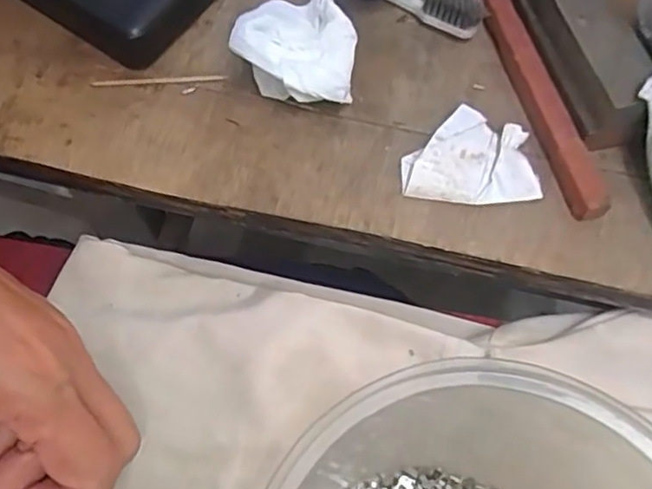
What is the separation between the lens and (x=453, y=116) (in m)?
0.281

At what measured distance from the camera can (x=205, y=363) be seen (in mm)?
258

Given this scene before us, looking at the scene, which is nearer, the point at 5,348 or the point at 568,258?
the point at 5,348

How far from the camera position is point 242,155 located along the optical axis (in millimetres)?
277

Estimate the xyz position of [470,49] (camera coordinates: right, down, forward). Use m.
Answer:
(0.064, -0.089, 0.312)

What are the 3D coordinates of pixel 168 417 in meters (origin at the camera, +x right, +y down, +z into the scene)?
(-0.061, 0.066, 0.250)

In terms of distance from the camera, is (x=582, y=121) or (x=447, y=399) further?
(x=582, y=121)

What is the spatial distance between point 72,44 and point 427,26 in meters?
0.164

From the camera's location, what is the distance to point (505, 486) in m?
0.253

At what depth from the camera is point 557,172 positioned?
281 mm

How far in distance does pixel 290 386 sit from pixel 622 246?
0.142 metres

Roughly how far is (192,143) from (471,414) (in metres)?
0.153

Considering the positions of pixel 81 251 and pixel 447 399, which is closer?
pixel 447 399

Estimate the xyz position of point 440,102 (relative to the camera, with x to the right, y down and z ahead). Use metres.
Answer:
(0.048, -0.062, 0.294)

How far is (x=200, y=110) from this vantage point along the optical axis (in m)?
0.286

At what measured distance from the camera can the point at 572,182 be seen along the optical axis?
272mm

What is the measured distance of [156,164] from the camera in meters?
0.268

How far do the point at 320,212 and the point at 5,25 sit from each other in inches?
6.83

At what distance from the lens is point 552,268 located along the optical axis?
266mm

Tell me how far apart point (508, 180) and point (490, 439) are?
0.104 m

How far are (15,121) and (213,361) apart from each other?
135 millimetres
